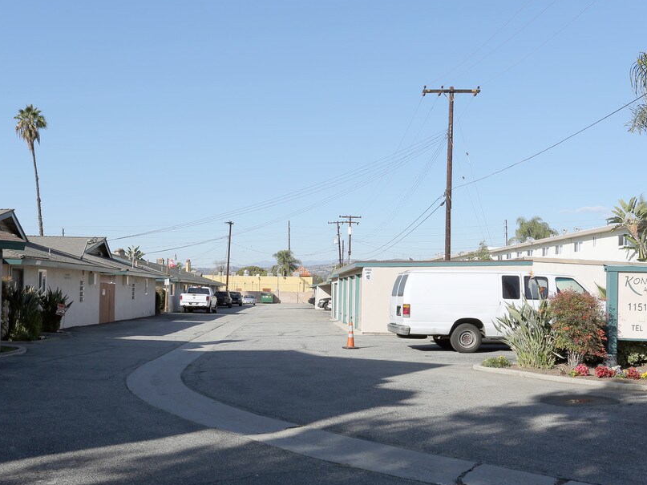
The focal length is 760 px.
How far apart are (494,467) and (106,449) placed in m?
4.07

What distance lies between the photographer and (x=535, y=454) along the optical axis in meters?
8.15

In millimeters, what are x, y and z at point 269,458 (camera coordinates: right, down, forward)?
(-556, 2244, 7922)

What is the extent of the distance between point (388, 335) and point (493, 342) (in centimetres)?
751

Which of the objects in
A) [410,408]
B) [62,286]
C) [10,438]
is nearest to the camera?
[10,438]

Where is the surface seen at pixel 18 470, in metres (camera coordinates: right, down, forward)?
(-2.88, 2.15, 7.25)

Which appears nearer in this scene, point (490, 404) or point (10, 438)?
point (10, 438)

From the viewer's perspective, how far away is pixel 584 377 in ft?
44.7

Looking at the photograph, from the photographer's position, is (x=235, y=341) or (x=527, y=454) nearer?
(x=527, y=454)

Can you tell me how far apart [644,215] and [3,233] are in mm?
27176

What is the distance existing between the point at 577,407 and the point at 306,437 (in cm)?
430

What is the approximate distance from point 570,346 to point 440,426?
5.75 m

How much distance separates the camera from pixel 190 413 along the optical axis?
10600 millimetres

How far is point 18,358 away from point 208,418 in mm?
8649

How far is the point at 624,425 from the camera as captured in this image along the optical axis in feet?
31.7

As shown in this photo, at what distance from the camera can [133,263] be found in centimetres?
4631

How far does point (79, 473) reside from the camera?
23.6 feet

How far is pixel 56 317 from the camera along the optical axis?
86.5ft

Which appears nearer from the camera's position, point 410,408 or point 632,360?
point 410,408

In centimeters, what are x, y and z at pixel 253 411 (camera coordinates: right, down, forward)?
(-98, 238, 1074)

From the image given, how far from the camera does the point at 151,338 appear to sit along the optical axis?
25.8m

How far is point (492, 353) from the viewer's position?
65.3 feet

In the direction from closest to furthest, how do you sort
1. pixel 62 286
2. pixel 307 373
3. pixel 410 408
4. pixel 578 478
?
pixel 578 478 < pixel 410 408 < pixel 307 373 < pixel 62 286
